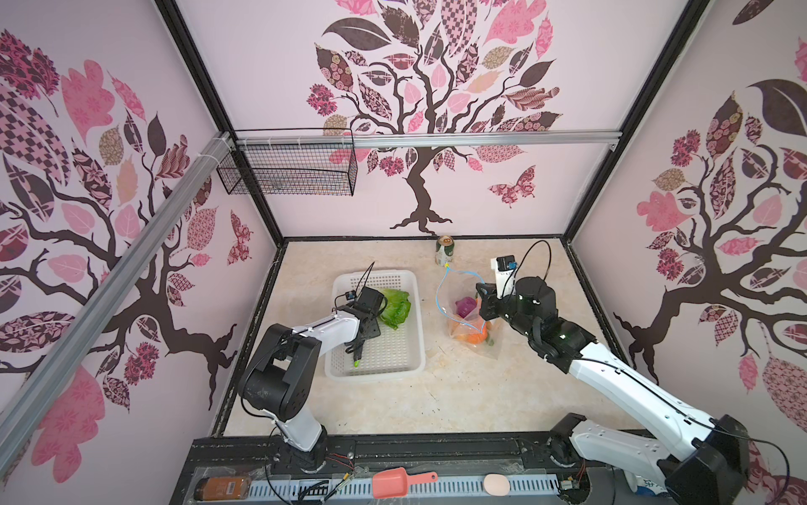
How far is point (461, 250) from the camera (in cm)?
120.5
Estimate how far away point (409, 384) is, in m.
0.874
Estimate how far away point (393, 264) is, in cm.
116.0
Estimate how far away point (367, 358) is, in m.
0.921
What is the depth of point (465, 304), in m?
0.923
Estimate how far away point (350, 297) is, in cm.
89.0
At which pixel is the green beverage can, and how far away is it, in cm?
(447, 241), 107.5 cm
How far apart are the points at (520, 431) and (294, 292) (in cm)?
83.1
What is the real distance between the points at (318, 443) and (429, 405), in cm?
31.0
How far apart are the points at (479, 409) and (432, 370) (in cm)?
16.4
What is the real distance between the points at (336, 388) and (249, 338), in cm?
38.1
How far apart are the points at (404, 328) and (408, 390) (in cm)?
18.9
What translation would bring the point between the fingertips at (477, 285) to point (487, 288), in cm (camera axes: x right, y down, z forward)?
0.9, 0.3, -6.4
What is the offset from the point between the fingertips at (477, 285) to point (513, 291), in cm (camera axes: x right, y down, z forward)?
6.2, 0.8, -8.6
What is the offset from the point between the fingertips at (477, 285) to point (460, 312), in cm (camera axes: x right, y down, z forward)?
-1.9, 9.1, 15.0
